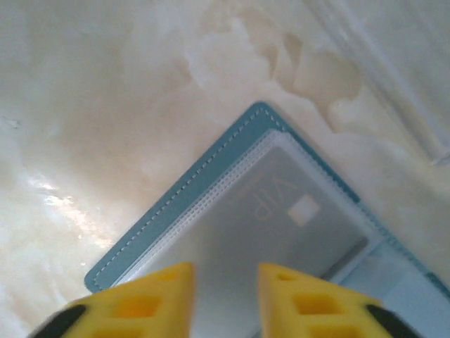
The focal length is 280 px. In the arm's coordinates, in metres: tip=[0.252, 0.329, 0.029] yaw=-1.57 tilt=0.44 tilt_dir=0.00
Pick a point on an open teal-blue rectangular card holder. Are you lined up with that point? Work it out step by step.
Open teal-blue rectangular card holder: at (176, 211)
Going straight down, the gripper lands at: (226, 255)
Offset right in the picture ≈ -0.021 m
Offset up in the picture ≈ 0.019 m
Picture right, in the arm's axes = (cos(yaw), sin(yaw)) = (cos(-1.57), sin(-1.57)) = (0.001, -1.000)
Picture up, in the arm's axes = (-sin(yaw), cos(yaw)) = (1.000, 0.001)
Move = offset right × picture right + offset up × picture up = -0.021 × (0.001, -1.000) + 0.019 × (1.000, 0.001) = (0.019, 0.021) m
Goal = tip + move = (0.252, 0.329) + (0.019, 0.021) = (0.271, 0.350) m
Distance to move = √(0.019² + 0.021²) = 0.028 m
Lined up (within 0.02 m)? 0.028 ≥ 0.02, so no
